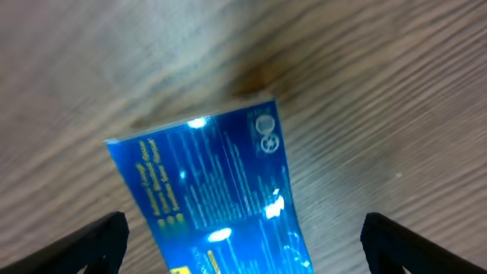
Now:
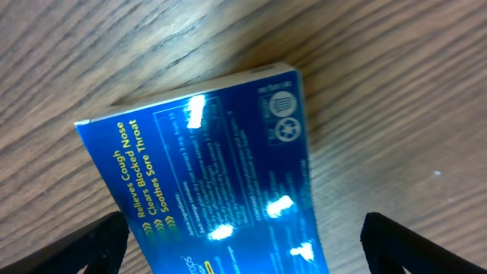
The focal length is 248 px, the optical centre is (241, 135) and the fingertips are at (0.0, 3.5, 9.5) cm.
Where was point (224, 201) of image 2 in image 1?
[222, 200]
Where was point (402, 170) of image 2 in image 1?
[370, 173]
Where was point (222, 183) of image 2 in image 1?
[221, 186]
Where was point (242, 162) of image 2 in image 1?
[236, 169]
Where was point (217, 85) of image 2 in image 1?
[215, 111]
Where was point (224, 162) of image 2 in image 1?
[221, 170]
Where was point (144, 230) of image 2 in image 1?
[159, 225]
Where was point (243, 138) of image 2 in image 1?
[236, 150]
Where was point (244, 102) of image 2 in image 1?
[236, 124]
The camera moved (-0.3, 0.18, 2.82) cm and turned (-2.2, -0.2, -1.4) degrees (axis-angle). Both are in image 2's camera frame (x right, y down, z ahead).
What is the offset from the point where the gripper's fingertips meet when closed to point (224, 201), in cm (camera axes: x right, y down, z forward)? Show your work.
In image 1: (222, 200)
Lens distortion: small
Corrected for the turn = (222, 200) rotated by (2.2, 0.2, 1.4) degrees = (222, 189)
Shift in y = 189 - 201 = -12 px
Pixels from centre = 189 - 135 = 54 px
Depth = (focal length * move down - pixels from centre * move ahead) / shift = (248 * 0.18 - 54 * 2.82) / (-12) = (44.64 - 152.28) / (-12) = -107.64 / (-12) = 9.0 cm
Right of the camera = (x - centre x) * depth / focal length = (224 - 241) * 9.0 / 248 = -0.6 cm
Down from the camera = (y - centre y) * depth / focal length = (201 - 135) * 9.0 / 248 = 2.4 cm
From the fingertips = (right, down, depth) - fingertips = (-0.6, 2.4, 9.0) - (0.0, 3.5, 9.5) = (-0.6, -1.1, -0.5) cm
Would the fingertips close on that exact spot? maybe
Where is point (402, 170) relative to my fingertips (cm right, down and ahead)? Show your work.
In image 1: (370, 173)
Lens distortion: small
Corrected for the turn = (370, 173) rotated by (2.2, 0.2, 1.4) degrees = (370, 166)
Shift in x = 370 - 402 = -32 px
Pixels from centre = 370 - 241 = 129 px
Depth = (focal length * move right - pixels from centre * move ahead) / shift = (248 * (-0.3) - 129 * 2.82) / (-32) = (-74.4 - 363.78) / (-32) = -438.18 / (-32) = 13.7 cm
Right of the camera = (x - centre x) * depth / focal length = (402 - 241) * 13.7 / 248 = 8.9 cm
Down from the camera = (y - centre y) * depth / focal length = (170 - 135) * 13.7 / 248 = 1.9 cm
From the fingertips = (right, down, depth) - fingertips = (8.9, 1.9, 13.7) - (0.0, 3.5, 9.5) = (8.9, -1.6, 4.2) cm
Would the fingertips close on that exact spot? no
